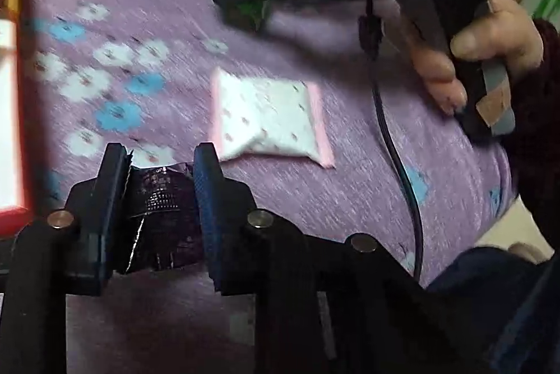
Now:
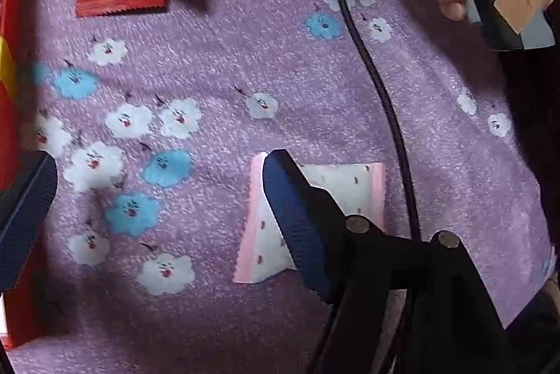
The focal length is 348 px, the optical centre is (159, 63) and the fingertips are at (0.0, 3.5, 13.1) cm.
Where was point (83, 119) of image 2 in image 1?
[74, 54]
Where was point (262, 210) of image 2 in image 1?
[224, 103]
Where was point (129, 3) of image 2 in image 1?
out of view
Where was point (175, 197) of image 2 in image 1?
[153, 103]
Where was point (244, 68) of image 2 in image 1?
[199, 24]
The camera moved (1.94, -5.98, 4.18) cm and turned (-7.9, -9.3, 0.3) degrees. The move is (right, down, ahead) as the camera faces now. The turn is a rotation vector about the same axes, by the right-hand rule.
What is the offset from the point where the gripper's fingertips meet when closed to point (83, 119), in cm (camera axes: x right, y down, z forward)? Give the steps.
Same point in image 1: (74, 54)
Lens distortion: small
Corrected for the turn = (74, 54) rotated by (7.9, 9.3, -0.3) degrees = (131, 7)
Shift in y = 7 - 119 = -112 px
Pixels from centre = 7 - 63 = -56 px
Depth = (focal length * move down - pixels from centre * move ahead) / shift = (348 * (-5.98) - (-56) * 4.18) / (-112) = (-2081.04 - (-234.08)) / (-112) = -1846.96 / (-112) = 16.5 cm
Right of the camera = (x - centre x) * depth / focal length = (83 - 159) * 16.5 / 348 = -3.6 cm
Down from the camera = (y - centre y) * depth / focal length = (119 - 63) * 16.5 / 348 = 2.7 cm
Offset = (right, down, depth) - fingertips = (-3.6, 2.7, 16.5) - (0.0, 3.5, 13.1) = (-3.6, -0.8, 3.4) cm
Between the fingers? no
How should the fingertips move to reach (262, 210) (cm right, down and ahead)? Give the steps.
Same point in image 1: (224, 103)
Lens distortion: too large to triangulate
Depth ~ 12.0 cm
Right of the camera ~ 3.9 cm
Down from the camera ~ 5.6 cm
Offset = (right, down, depth) - fingertips = (3.9, 5.6, 12.0) - (0.0, 3.5, 13.1) = (3.9, 2.1, -1.1) cm
Between the fingers? maybe
